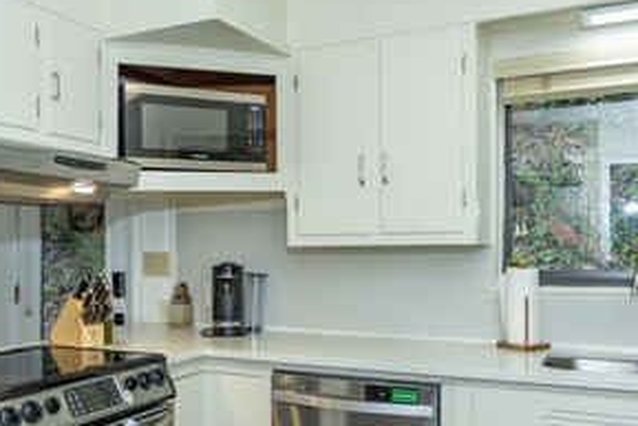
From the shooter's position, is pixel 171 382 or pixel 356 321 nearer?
pixel 171 382

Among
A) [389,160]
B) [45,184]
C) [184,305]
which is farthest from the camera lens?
[184,305]

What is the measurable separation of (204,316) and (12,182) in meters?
1.43

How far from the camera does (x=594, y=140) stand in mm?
2870

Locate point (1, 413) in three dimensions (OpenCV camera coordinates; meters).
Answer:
(-0.82, 0.52, 1.64)

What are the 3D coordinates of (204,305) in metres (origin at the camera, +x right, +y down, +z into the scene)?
(-0.60, 0.49, 3.40)

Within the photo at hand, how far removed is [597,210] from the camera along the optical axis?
2.83 meters

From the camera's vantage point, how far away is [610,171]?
284 cm

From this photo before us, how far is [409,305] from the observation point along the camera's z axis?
2972 millimetres

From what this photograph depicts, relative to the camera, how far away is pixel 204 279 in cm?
340

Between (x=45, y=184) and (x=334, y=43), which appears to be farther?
(x=334, y=43)

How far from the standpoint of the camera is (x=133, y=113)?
2.71 meters

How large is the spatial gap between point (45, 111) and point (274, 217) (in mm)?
1226

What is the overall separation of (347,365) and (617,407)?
85 centimetres

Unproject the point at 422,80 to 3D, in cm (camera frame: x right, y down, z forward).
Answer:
(40, -52, 275)

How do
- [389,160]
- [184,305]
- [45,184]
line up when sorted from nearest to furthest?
1. [45,184]
2. [389,160]
3. [184,305]

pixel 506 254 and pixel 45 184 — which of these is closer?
pixel 45 184

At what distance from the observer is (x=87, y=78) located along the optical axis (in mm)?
2604

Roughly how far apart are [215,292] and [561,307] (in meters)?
1.48

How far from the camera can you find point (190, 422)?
2547mm

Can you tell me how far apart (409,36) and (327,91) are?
397mm

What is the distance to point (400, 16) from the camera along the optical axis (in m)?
2.79

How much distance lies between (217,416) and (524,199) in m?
1.58
